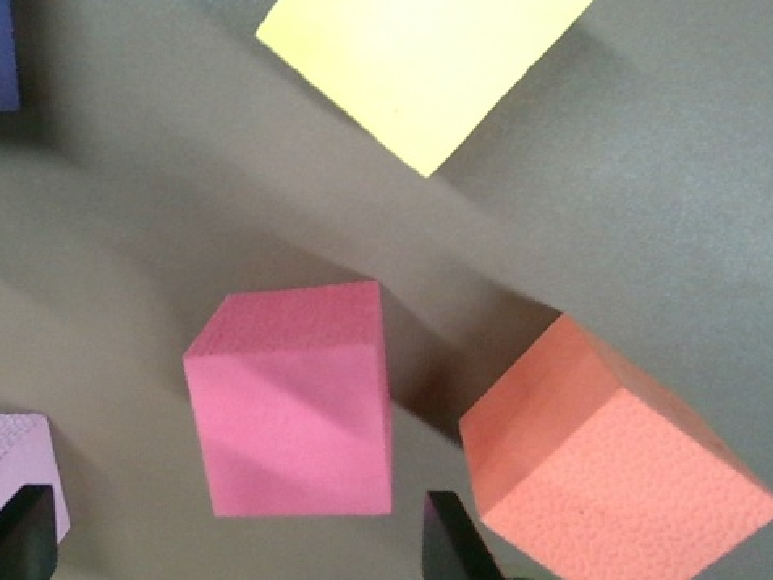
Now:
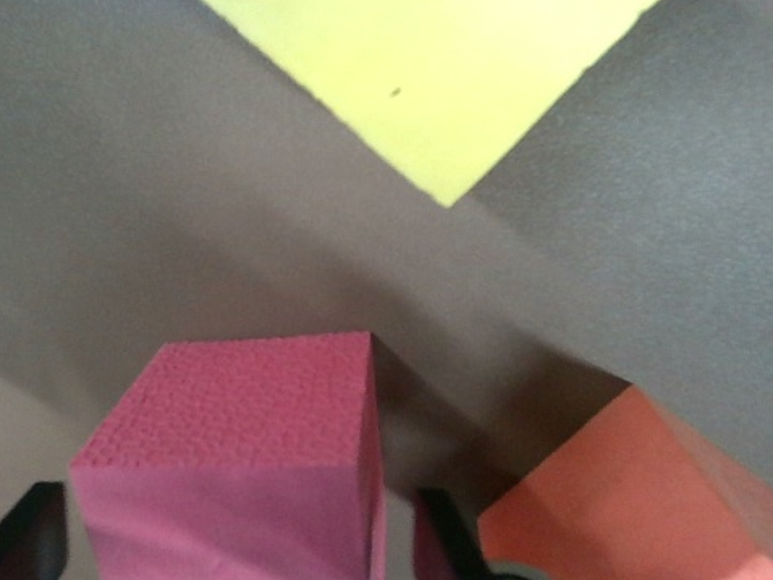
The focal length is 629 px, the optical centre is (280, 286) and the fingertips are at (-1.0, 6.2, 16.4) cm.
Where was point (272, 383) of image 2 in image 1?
[312, 310]
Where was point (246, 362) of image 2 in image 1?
[292, 301]
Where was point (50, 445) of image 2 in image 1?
[135, 380]
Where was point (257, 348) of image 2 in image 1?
[298, 293]
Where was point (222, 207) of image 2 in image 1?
[272, 195]
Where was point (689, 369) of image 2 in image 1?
[601, 300]
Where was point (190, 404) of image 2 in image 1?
[257, 324]
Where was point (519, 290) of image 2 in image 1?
[481, 246]
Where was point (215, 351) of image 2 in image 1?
[268, 296]
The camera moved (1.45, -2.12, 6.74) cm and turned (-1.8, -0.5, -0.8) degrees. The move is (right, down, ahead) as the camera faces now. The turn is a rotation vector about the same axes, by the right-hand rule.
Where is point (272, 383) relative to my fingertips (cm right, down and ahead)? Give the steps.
Match in image 1: (312, 310)
Lens distortion: small
Without the rotation = (312, 310) rotated by (1.8, 0.5, 0.8) degrees = (317, 291)
Shift in y = 291 - 383 = -92 px
Pixels from centre = 291 - 286 = 5 px
Depth = (focal length · move down - pixels from centre · move ahead) / shift = (629 · (-2.12) - 5 · 6.74) / (-92) = (-1333.48 - 33.7) / (-92) = -1367.18 / (-92) = 14.9 cm
Right of the camera = (x - centre x) · depth / focal length = (272 - 280) · 14.9 / 629 = -0.2 cm
Down from the camera = (y - centre y) · depth / focal length = (383 - 286) · 14.9 / 629 = 2.3 cm
From the fingertips = (right, down, depth) - fingertips = (-0.2, 2.3, 14.9) - (-1.0, 6.2, 16.4) = (0.8, -3.9, -1.5) cm
Between the fingers? no
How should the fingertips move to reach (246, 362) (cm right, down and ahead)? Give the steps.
Match in image 1: (292, 301)
Lens distortion: small
Without the rotation = (292, 301) rotated by (1.8, 0.5, 0.8) degrees = (297, 281)
Shift in y = 281 - 362 = -81 px
Pixels from centre = 281 - 286 = -5 px
Depth = (focal length · move down - pixels from centre · move ahead) / shift = (629 · (-2.12) - (-5) · 6.74) / (-81) = (-1333.48 - (-33.7)) / (-81) = -1299.78 / (-81) = 16.0 cm
Right of the camera = (x - centre x) · depth / focal length = (246 - 280) · 16.0 / 629 = -0.9 cm
Down from the camera = (y - centre y) · depth / focal length = (362 - 286) · 16.0 / 629 = 1.9 cm
From the fingertips = (right, down, depth) - fingertips = (-0.9, 1.9, 16.0) - (-1.0, 6.2, 16.4) = (0.1, -4.3, -0.4) cm
Between the fingers? no
